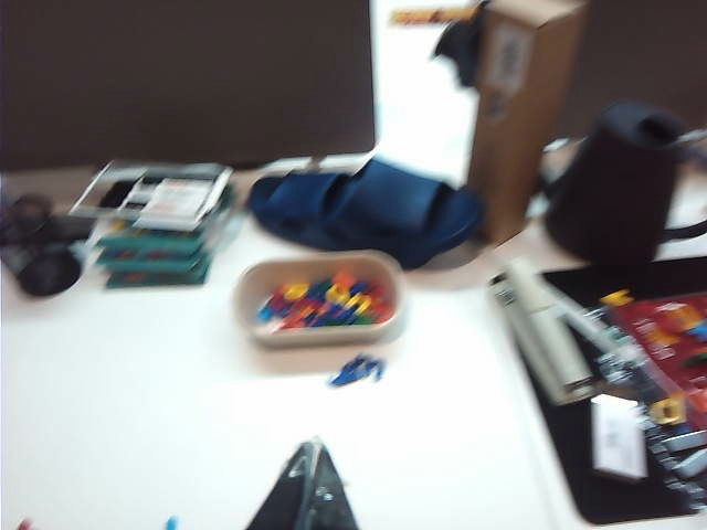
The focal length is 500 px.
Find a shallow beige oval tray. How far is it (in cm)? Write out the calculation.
Pixel: (259, 282)
Opposite edges: (235, 304), (402, 294)
Size in the image = √((402 - 235)² + (304 - 294)²) = 167 px
True size ≈ 18.9 cm
Distance = focal length × true size / size in the image = 500 × 18.9 / 167 = 56.6 cm
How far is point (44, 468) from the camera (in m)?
0.485
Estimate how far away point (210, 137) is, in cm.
73.4
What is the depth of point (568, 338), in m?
0.555
